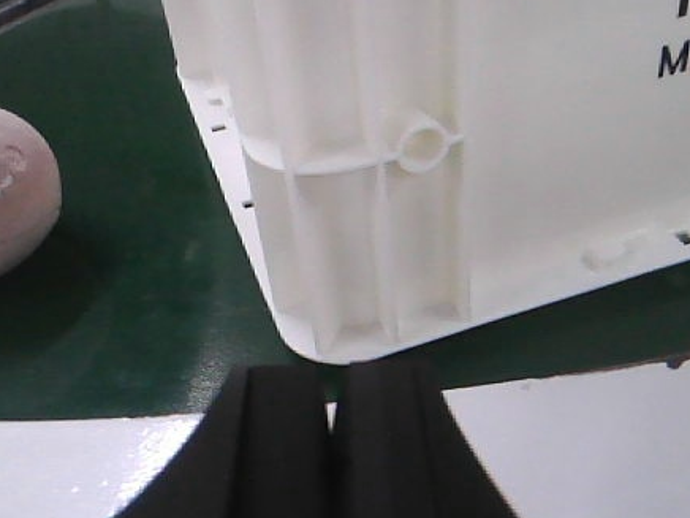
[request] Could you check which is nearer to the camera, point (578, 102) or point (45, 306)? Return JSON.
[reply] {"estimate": "point (578, 102)"}
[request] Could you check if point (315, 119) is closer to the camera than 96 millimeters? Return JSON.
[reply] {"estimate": false}
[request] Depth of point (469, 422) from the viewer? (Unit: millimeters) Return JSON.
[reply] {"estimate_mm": 263}
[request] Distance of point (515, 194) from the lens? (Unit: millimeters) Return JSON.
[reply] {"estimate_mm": 267}
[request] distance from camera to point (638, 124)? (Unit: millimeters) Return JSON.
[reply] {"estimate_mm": 268}
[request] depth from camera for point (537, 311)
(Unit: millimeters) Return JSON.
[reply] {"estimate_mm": 297}
